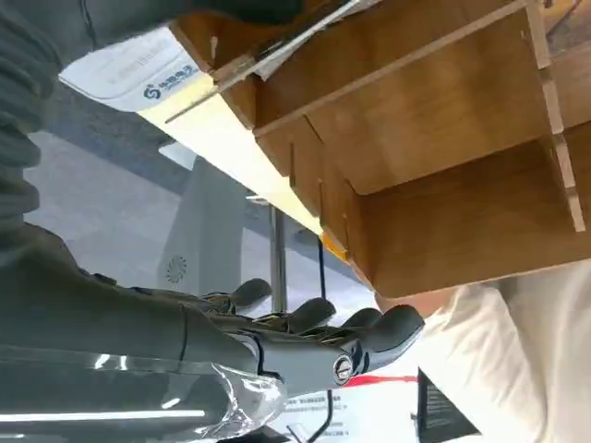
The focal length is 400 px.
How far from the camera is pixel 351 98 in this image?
18.1 centimetres

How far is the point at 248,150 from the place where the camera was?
1.037 ft

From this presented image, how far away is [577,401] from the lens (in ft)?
1.777

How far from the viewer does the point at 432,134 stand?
0.625 feet

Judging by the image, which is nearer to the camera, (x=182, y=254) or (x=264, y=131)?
(x=264, y=131)

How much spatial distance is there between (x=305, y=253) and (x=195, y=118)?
241.7 cm

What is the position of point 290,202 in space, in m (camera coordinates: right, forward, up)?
(-0.005, 0.398, 0.019)

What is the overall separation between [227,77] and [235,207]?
130.4cm

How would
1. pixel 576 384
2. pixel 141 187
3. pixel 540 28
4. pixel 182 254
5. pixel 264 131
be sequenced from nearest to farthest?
pixel 540 28 → pixel 264 131 → pixel 576 384 → pixel 182 254 → pixel 141 187

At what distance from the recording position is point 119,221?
209.3 centimetres

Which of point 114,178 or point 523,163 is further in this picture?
point 114,178

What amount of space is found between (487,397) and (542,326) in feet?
0.452

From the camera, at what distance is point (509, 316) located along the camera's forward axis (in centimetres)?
58.8

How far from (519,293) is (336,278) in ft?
8.670

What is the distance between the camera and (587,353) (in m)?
0.555

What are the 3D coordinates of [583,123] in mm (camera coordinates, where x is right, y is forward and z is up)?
(131, 177, 45)

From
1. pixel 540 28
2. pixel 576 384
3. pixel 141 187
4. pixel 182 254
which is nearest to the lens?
pixel 540 28

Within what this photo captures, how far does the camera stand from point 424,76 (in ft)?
0.554

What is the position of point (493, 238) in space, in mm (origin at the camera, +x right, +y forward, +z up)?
(91, 182, -8)

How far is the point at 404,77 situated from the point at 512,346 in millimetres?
545

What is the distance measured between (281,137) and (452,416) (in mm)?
771

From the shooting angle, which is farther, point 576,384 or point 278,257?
point 278,257

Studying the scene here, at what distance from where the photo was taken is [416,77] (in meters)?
0.170
